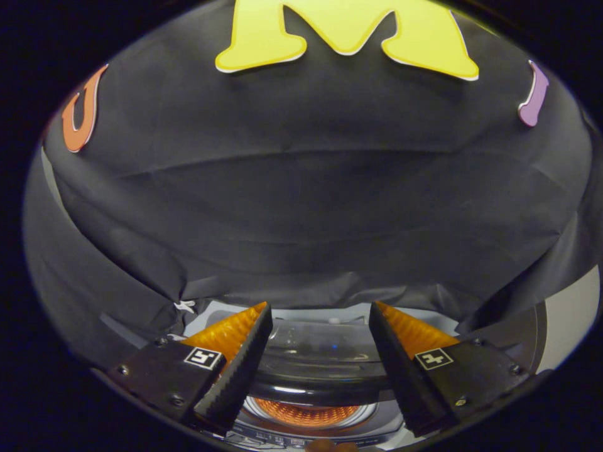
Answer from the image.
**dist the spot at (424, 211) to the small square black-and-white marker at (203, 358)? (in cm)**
50.2 cm

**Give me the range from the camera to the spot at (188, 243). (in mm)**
609 mm

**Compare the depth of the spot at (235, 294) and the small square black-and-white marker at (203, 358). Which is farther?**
the spot at (235, 294)

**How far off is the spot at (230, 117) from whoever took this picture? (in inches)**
10.0 in

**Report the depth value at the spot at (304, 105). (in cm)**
23.7 cm

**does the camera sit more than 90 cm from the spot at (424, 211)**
no

